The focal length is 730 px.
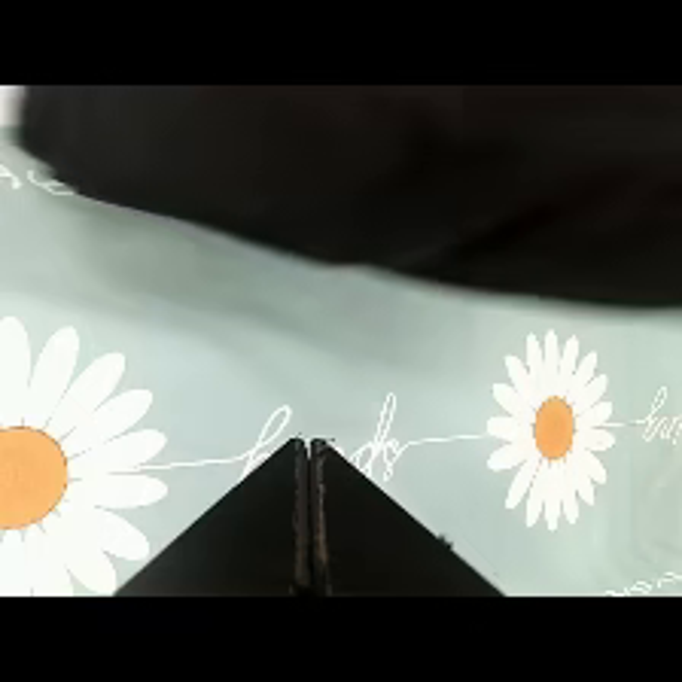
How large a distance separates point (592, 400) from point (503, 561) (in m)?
0.127

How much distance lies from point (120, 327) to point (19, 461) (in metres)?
0.066

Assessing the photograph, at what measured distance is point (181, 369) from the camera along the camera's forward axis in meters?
0.318

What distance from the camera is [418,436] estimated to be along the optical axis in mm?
394

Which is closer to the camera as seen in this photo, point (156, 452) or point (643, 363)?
point (156, 452)

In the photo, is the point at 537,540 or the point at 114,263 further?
the point at 537,540

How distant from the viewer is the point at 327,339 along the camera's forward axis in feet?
1.188

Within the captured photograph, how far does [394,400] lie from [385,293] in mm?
56

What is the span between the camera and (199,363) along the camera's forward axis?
323 mm

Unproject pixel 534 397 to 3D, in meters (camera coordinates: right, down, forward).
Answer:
(0.133, 0.027, 0.449)

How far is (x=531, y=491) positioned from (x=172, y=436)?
0.237 m

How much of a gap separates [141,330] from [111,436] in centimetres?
4.6

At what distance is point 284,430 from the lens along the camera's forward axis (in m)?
0.346

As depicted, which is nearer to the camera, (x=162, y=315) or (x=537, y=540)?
(x=162, y=315)

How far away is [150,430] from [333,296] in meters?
0.114

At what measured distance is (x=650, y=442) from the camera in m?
0.518

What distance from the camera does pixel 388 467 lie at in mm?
381

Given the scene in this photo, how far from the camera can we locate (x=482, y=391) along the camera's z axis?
1.386 ft

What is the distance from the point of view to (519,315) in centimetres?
44.3

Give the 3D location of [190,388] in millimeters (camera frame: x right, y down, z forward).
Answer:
(-56, 15, 320)

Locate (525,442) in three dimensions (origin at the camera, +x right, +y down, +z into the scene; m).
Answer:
(0.125, 0.055, 0.442)
